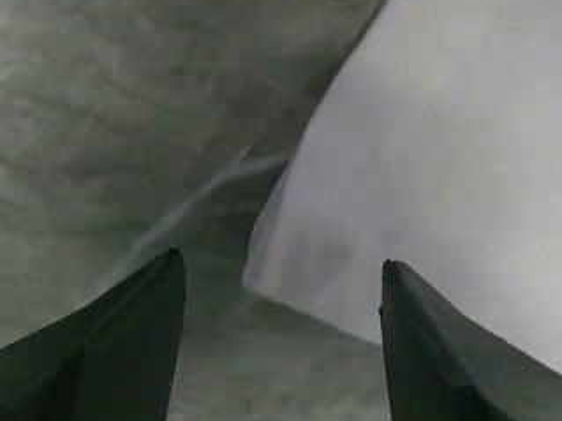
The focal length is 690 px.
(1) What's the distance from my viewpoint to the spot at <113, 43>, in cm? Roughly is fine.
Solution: Depth: 13 cm.
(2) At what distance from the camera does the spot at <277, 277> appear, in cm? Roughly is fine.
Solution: 17 cm, roughly.
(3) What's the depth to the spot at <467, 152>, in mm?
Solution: It's 159 mm away.
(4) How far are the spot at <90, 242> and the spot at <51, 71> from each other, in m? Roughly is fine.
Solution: I'd say 0.04 m.
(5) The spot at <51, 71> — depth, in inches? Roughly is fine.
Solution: That's 5 in.
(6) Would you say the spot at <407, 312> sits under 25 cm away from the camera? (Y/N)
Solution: Y.
